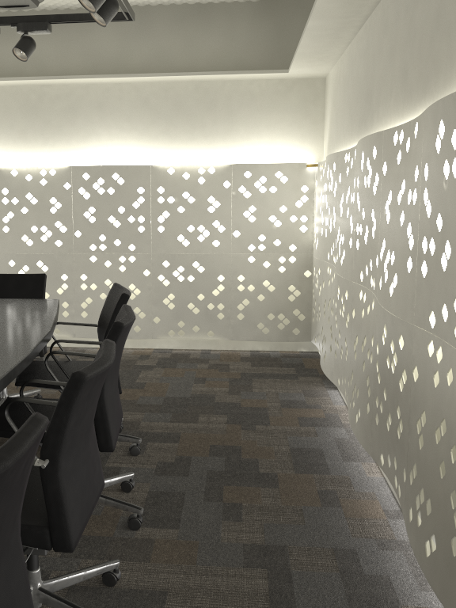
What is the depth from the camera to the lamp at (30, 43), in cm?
367.0
